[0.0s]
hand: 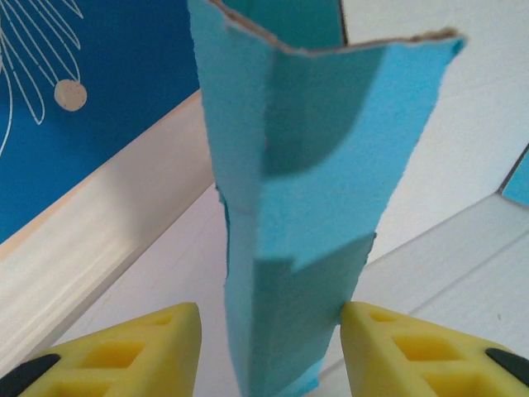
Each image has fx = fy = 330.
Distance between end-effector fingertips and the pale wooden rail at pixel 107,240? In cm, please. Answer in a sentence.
The separation between the fingertips and the pale wooden rail at pixel 107,240 measures 42.5 centimetres.
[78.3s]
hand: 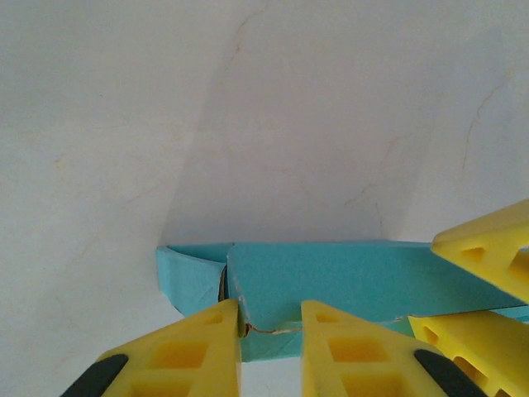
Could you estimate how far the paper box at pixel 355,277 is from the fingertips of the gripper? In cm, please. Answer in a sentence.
The paper box at pixel 355,277 sits 4.5 centimetres from the gripper's fingertips.
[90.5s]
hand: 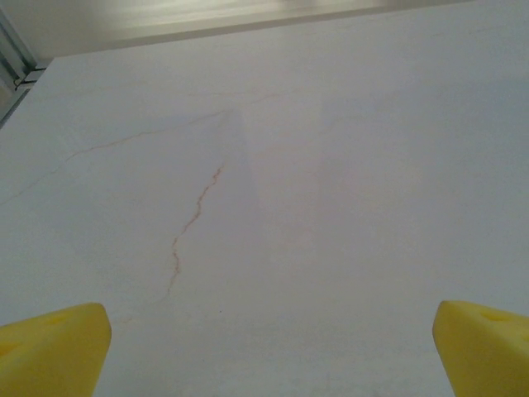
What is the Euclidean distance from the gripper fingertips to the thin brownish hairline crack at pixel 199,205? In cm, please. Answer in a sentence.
The distance from the fingertips to the thin brownish hairline crack at pixel 199,205 is 13.1 centimetres.
